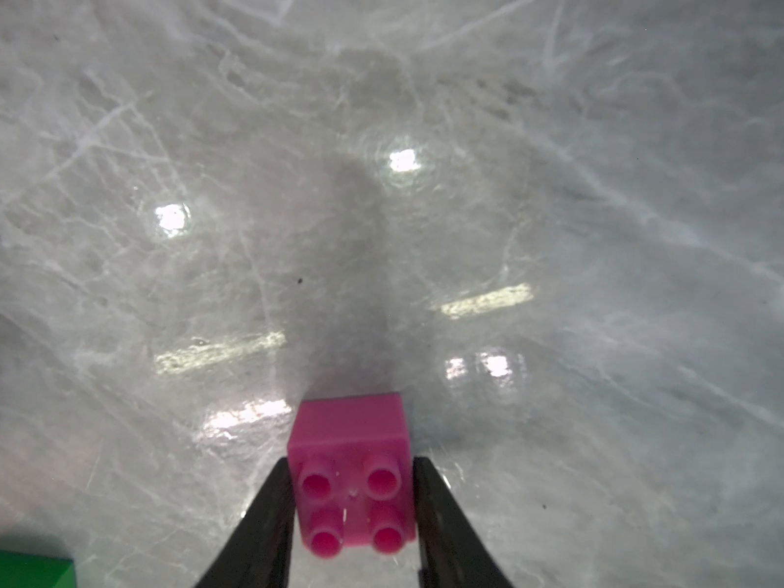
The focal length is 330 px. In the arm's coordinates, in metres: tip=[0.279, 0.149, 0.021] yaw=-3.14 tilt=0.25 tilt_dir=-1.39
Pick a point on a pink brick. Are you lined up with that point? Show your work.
Pink brick: at (348, 423)
Where the gripper would land: (357, 475)
Error right in the picture ≈ -0.002 m
Error up in the picture ≈ 0.017 m
Picture right, in the arm's axes = (cos(yaw), sin(yaw)) = (cos(-3.14), sin(-3.14)) = (-1.000, -0.002)
Picture up, in the arm's axes = (-sin(yaw), cos(yaw)) = (0.002, -1.000)
Move = error right × picture right + error up × picture up = -0.002 × (-1.000, -0.002) + 0.017 × (0.002, -1.000) = (0.002, -0.017) m
Target = tip + move = (0.279, 0.149) + (0.002, -0.017) = (0.281, 0.132) m
Distance to move = √(0.002² + (-0.017)²) = 0.017 m
Lined up (within 0.02 m)? 0.017 < 0.02, so yes
